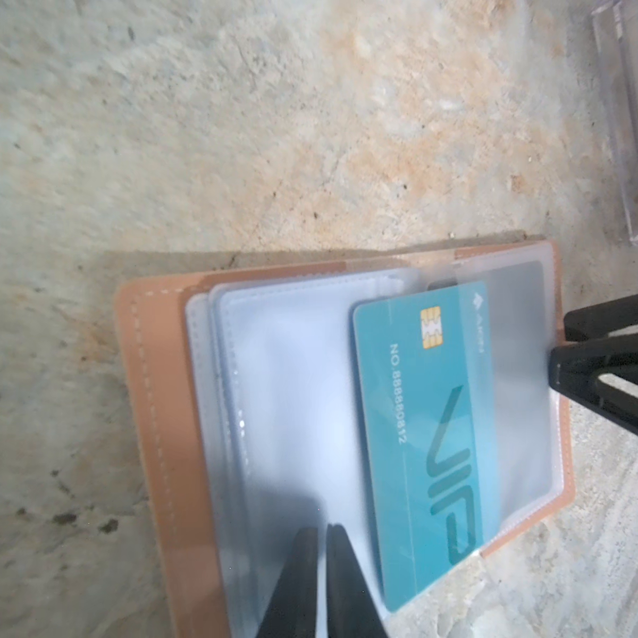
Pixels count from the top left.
<question>Drag the card holder @ (154, 387) horizontally toward the nearest side edge of the frame. Which of its sides is at the front, left or right?
(A) right
(B) left</question>
<answer>(B) left</answer>
<question>If you stood in front of the camera facing into its lens, which hand would be on the side of the card holder @ (154, 387): right or left?
(A) left
(B) right</question>
<answer>(B) right</answer>
